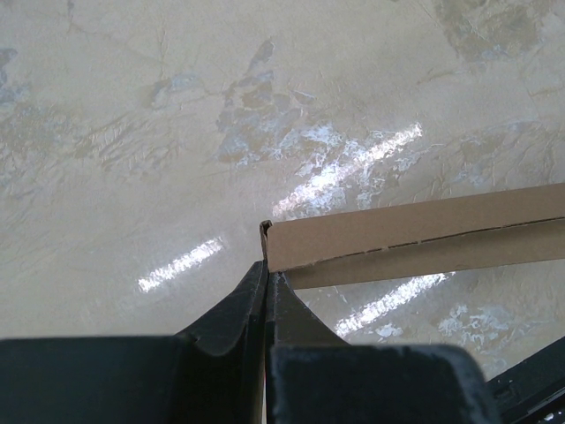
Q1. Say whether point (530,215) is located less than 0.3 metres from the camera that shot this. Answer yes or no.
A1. yes

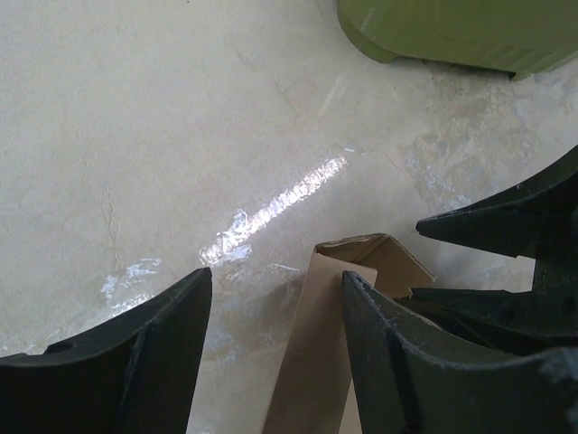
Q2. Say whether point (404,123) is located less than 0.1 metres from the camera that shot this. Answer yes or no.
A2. no

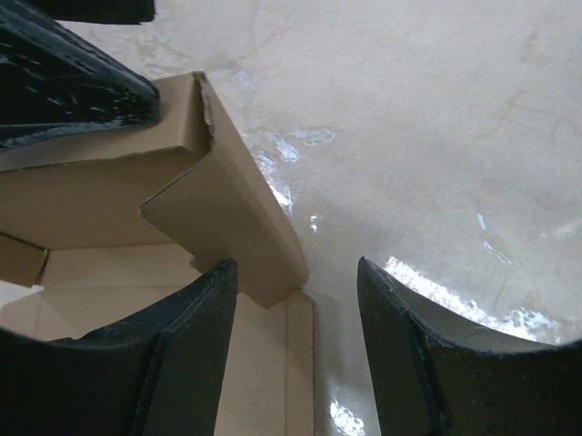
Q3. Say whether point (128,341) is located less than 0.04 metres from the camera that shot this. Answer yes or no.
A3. no

